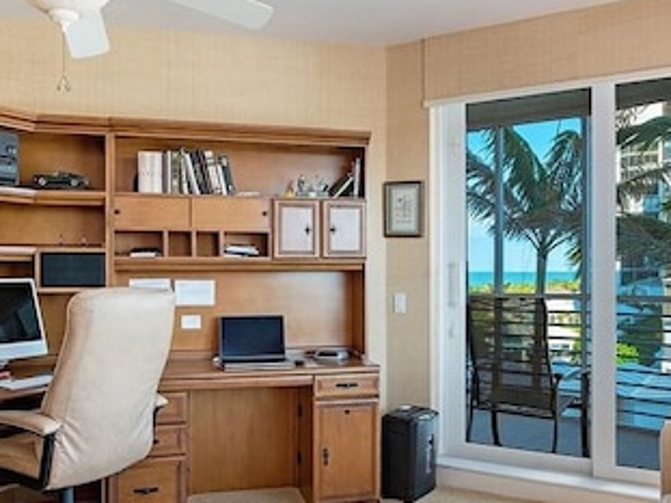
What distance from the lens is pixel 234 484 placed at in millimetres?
4109

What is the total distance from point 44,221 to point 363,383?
6.50 feet

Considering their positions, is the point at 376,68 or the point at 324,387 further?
the point at 376,68

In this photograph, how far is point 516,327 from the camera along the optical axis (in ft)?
13.5

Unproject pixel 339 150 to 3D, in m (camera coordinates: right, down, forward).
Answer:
(0.04, -0.62, 4.36)

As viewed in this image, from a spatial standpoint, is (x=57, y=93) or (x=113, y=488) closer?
(x=113, y=488)

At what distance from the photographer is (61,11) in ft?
6.72

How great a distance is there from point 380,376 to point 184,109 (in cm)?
196

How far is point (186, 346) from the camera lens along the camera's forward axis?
13.6ft

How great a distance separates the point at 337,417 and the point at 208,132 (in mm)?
1708

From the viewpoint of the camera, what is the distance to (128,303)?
9.05ft

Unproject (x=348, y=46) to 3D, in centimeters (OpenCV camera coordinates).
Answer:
(9, -127, 439)

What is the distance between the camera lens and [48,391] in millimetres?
2718

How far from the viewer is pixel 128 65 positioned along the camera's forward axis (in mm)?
4122

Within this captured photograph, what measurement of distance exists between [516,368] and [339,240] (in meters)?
1.30

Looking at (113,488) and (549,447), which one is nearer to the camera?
(113,488)

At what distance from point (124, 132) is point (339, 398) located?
182cm

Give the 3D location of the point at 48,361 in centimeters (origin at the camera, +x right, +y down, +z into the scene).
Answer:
(-156, 61, 389)

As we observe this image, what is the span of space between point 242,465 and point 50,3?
2.89 metres

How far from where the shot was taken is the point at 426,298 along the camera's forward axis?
4.24 metres

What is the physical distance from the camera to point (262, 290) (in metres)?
4.24
